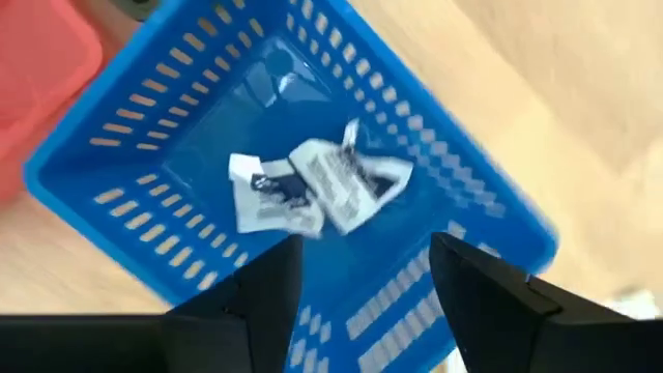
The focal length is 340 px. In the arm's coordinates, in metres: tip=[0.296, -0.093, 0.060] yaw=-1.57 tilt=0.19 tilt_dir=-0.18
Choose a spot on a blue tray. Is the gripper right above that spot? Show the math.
Blue tray: pixel (136, 135)
Spot straight below the gripper: (350, 207)
Offset right in the image ≈ -0.088 m
Offset up in the image ≈ 0.036 m
Image right, in the arm's axes = (cos(yaw), sin(yaw)) = (cos(-1.57), sin(-1.57)) = (0.001, -1.000)
Image up, in the arm's axes = (-sin(yaw), cos(yaw)) = (1.000, 0.001)
Move = offset right × image right + offset up × image up = -0.088 × (0.001, -1.000) + 0.036 × (1.000, 0.001) = (0.036, 0.088) m
New position = tip + move = (0.296, -0.093) + (0.036, 0.088) = (0.332, -0.005) m
Distance to move = √(0.036² + 0.088²) = 0.095 m
Lined up (within 0.02 m)? 0.095 ≥ 0.02, so no
